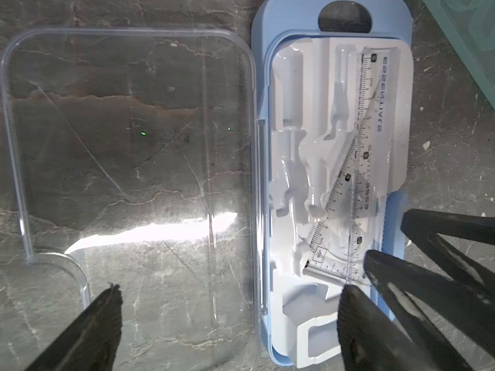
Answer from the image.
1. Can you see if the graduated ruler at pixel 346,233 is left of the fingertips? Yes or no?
no
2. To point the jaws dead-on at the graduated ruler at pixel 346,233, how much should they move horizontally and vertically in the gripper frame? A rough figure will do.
right 7 cm, down 4 cm
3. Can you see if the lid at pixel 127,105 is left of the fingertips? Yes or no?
yes
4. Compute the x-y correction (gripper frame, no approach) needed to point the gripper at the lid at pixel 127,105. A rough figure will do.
left 5 cm, up 4 cm
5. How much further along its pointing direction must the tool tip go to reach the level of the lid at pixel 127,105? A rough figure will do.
6 cm
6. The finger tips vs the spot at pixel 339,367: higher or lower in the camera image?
higher
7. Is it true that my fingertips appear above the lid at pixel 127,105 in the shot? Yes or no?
no
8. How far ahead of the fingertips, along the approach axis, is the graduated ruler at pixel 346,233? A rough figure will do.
7 cm
